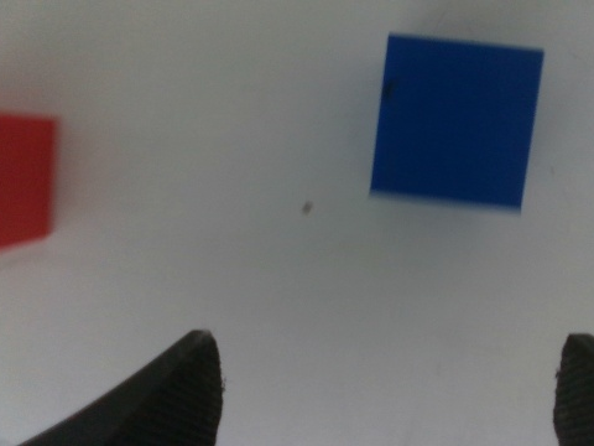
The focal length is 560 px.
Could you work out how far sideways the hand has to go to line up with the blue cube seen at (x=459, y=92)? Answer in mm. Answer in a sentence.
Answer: Taken left-right from the claw, the blue cube seen at (x=459, y=92) is located 24 millimetres to the right.
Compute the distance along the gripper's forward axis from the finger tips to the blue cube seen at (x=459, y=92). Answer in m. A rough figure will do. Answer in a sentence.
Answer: Moving straight along its axis, the tool tip reaches the level of the blue cube seen at (x=459, y=92) after 0.07 metres.
